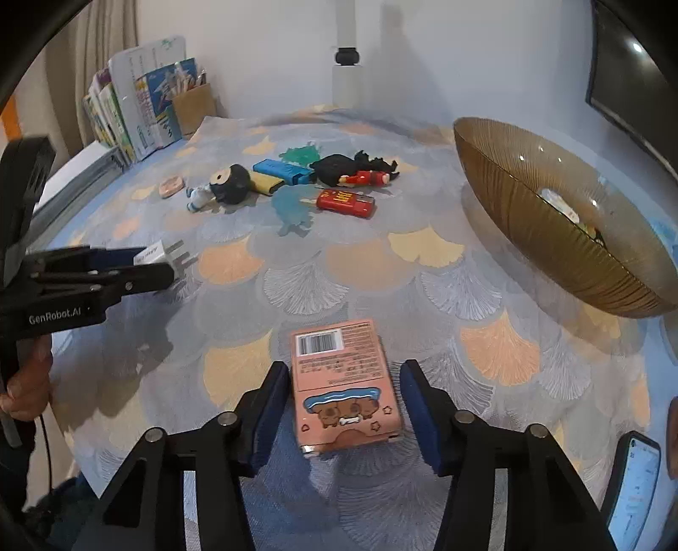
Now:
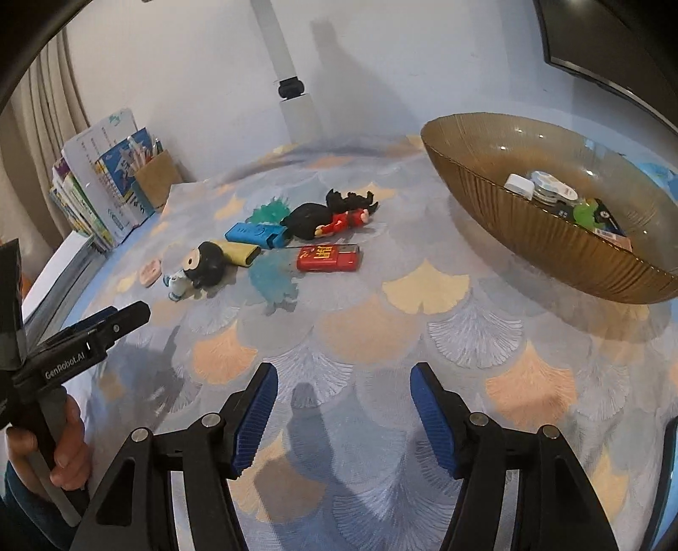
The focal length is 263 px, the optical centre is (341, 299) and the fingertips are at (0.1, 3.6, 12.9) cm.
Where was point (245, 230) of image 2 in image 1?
[273, 166]
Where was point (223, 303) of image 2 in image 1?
[239, 220]
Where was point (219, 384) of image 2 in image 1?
[220, 284]
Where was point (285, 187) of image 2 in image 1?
[318, 139]
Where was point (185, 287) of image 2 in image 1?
[206, 201]
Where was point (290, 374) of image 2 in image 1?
[290, 285]
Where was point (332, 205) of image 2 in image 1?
[359, 163]
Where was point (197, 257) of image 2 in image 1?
[227, 175]
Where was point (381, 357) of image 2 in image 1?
[375, 287]
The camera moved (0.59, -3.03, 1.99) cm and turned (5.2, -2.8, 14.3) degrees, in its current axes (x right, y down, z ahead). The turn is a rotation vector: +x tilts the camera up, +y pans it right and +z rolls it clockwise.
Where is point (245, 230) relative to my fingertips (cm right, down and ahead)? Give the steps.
Same point in image 1: (273, 166)
Lens distortion: too large to triangulate
Depth by eye ~ 24.6 cm
Right of the camera ~ -9.7 cm
Down from the camera ~ -7.0 cm
Offset = (right, down, depth) - fingertips = (-9.7, -7.0, 24.6) - (0.1, 3.6, 12.9) = (-9.8, -10.6, 11.7) cm
If I closed now, would that point be between the fingertips? no
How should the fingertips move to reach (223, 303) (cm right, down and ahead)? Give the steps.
Same point in image 1: (239, 220)
Lens distortion: too large to triangulate
Depth by eye ~ 19.9 cm
Right of the camera ~ -9.7 cm
Down from the camera ~ 0.3 cm
Offset = (right, down, depth) - fingertips = (-9.7, 0.3, 19.9) - (0.1, 3.6, 12.9) = (-9.8, -3.3, 7.0) cm
If I closed now, would that point be between the fingertips? no
